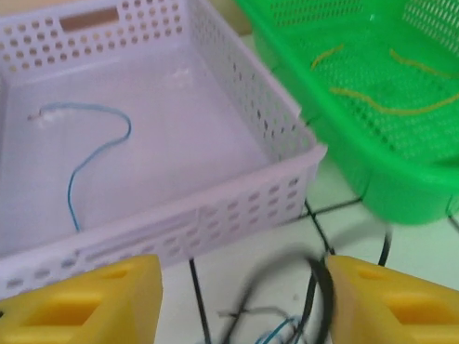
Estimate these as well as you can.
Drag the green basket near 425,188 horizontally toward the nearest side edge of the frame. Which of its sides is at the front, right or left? right
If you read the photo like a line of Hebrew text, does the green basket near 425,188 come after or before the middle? before
